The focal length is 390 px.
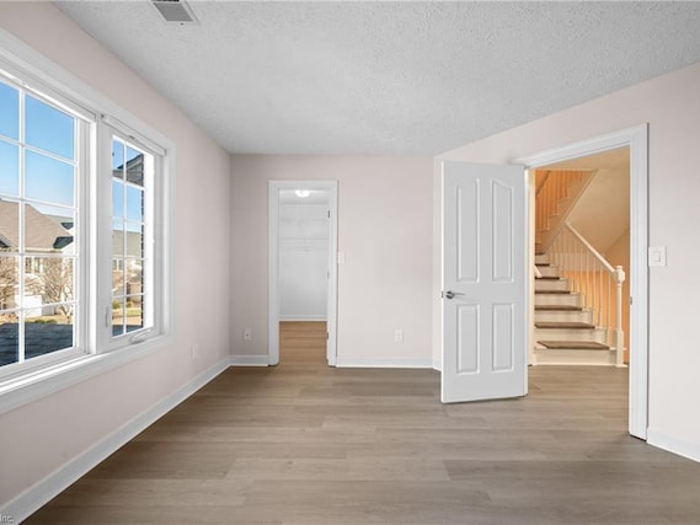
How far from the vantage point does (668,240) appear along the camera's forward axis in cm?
241

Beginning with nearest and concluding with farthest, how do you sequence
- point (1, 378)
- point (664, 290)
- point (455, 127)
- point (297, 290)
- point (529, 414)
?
point (1, 378)
point (664, 290)
point (529, 414)
point (455, 127)
point (297, 290)

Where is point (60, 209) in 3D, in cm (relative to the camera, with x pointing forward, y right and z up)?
(213, -154, 28)

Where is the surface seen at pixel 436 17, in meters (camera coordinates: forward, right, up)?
(1.92, 0.43, 1.22)

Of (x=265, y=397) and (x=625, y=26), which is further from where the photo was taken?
(x=265, y=397)

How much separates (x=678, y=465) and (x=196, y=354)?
11.8 ft

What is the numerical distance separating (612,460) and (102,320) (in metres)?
3.13

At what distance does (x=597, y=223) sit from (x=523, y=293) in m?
3.35

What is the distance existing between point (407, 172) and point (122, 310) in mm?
3100

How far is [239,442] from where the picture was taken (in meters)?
2.50

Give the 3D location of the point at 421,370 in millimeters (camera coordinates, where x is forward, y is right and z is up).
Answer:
(4247, 790, -1191)

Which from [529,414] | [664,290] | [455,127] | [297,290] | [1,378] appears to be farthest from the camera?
[297,290]

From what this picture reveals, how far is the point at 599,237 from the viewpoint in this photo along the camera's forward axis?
598cm

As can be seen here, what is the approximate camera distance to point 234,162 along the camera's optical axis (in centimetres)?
449

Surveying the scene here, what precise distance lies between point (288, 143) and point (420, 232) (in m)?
1.73

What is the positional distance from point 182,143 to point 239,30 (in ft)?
4.94

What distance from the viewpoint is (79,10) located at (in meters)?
1.97

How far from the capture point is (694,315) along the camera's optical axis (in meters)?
2.28

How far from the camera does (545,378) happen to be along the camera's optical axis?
3.91m

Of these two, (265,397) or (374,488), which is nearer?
(374,488)

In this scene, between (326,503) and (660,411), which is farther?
(660,411)

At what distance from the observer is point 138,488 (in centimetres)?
200

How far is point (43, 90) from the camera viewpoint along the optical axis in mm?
1937
